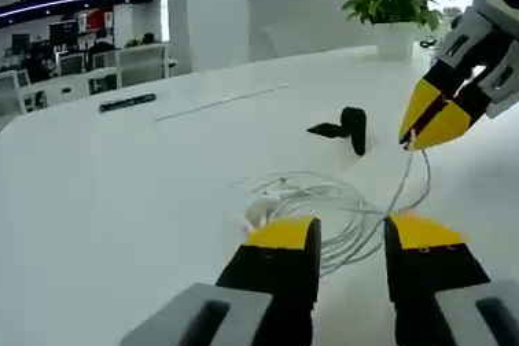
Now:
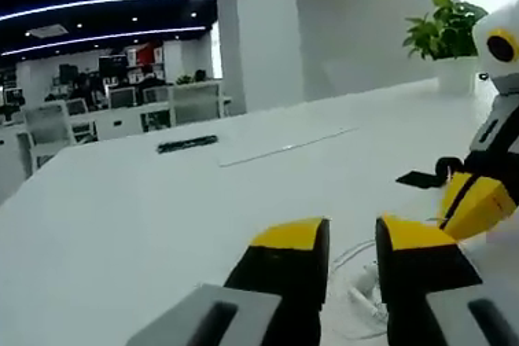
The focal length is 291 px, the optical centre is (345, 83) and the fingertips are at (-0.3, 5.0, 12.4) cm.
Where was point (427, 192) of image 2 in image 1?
[333, 141]
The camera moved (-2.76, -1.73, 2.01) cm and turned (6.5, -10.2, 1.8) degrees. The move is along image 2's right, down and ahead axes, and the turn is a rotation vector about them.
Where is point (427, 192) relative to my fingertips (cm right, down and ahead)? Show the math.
In image 1: (333, 141)
Lens distortion: too large to triangulate
Depth by eye: about 27.1 cm
Right of the camera: about 8.3 cm
Down from the camera: about 11.1 cm
From the fingertips = (right, down, depth) - fingertips = (8.3, 11.1, 27.1) - (-0.3, 5.0, 12.4) = (8.6, 6.1, 14.7) cm
If I closed now, would that point be between the fingertips? no
